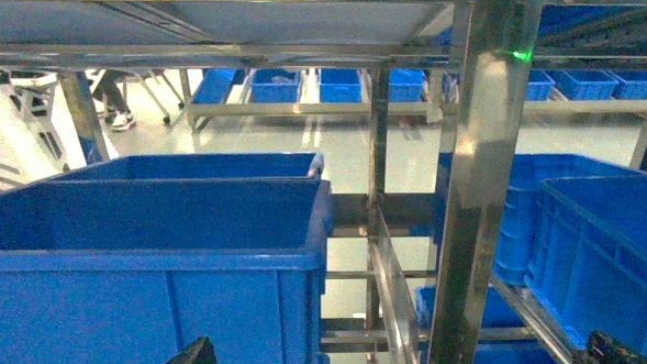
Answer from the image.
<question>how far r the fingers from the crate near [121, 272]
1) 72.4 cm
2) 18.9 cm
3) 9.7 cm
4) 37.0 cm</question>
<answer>4</answer>
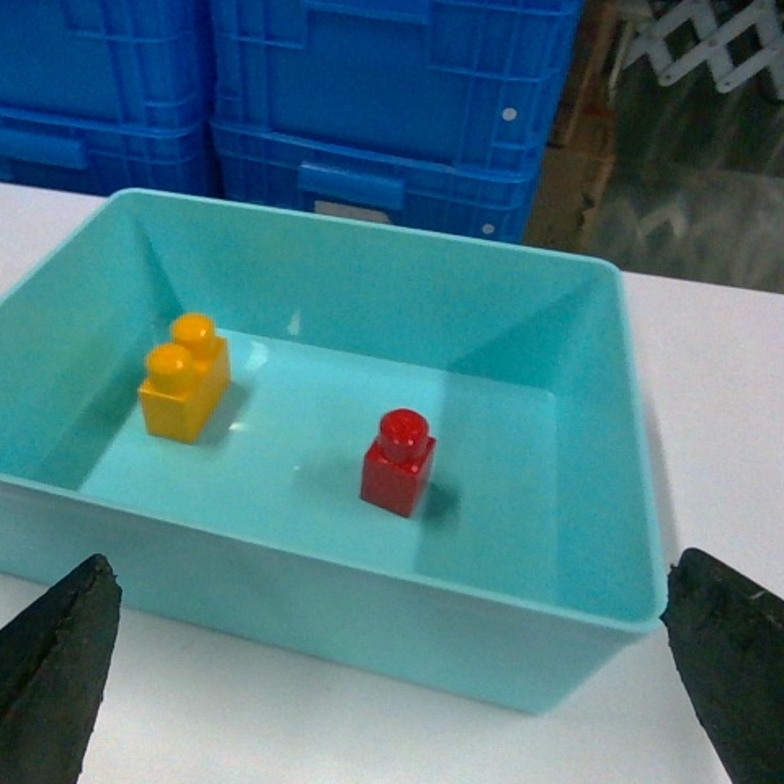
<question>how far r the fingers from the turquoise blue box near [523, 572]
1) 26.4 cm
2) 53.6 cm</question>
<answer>1</answer>
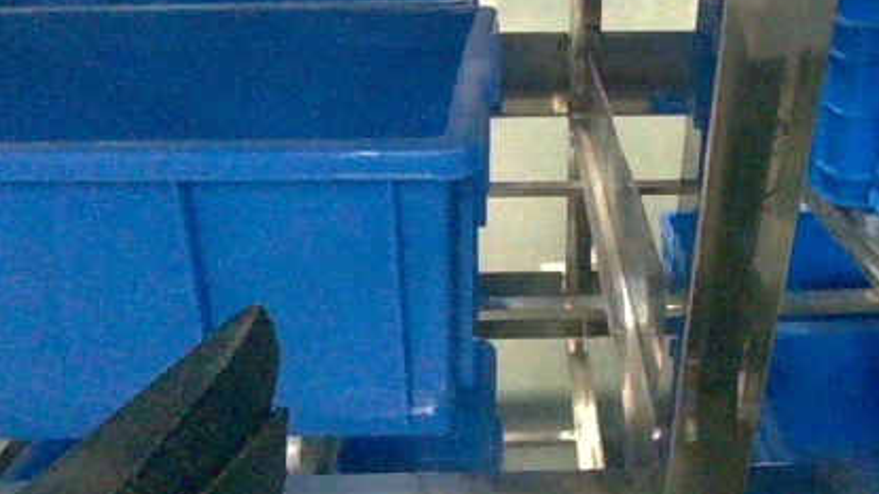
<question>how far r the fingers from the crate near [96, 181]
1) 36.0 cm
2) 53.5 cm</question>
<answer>1</answer>
